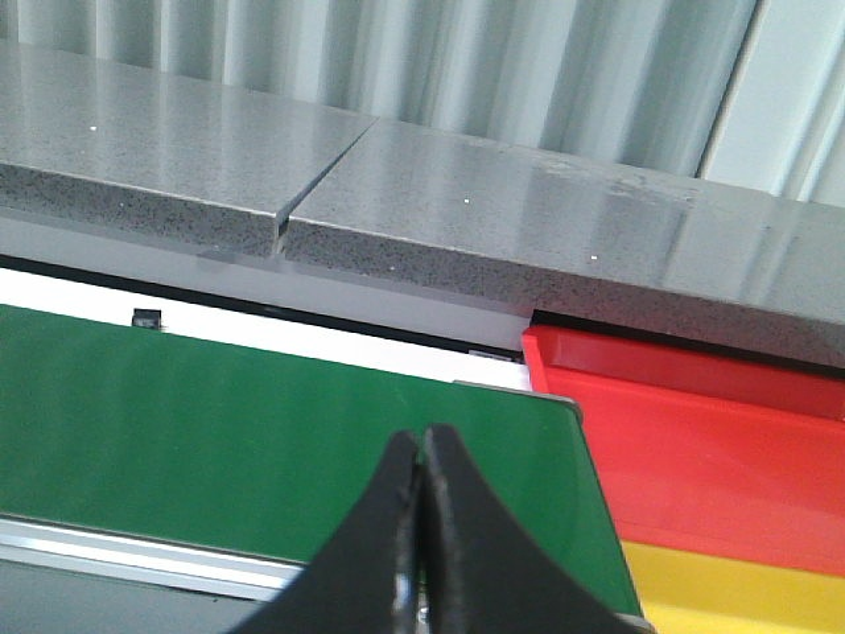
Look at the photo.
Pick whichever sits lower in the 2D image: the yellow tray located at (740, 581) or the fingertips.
In the 2D image, the yellow tray located at (740, 581) appears lower than the fingertips.

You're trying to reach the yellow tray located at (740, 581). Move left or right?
The answer is right.

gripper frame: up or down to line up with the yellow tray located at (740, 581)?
Move down.

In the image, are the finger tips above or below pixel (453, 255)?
The finger tips appear below pixel (453, 255) in the image.

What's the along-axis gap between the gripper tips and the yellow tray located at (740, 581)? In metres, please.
Approximately 0.174 metres.

